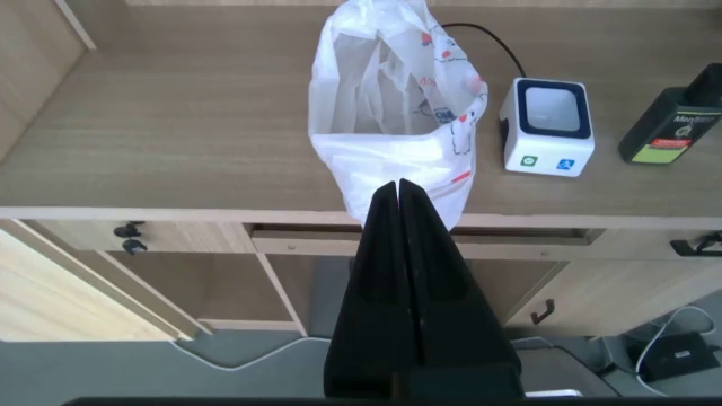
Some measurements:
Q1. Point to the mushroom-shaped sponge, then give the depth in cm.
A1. I can't answer that: there isn't a mushroom-shaped sponge in the photo.

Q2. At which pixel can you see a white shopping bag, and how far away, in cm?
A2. column 395, row 114, 54.2 centimeters

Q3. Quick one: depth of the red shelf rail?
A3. The camera can't see the red shelf rail from here.

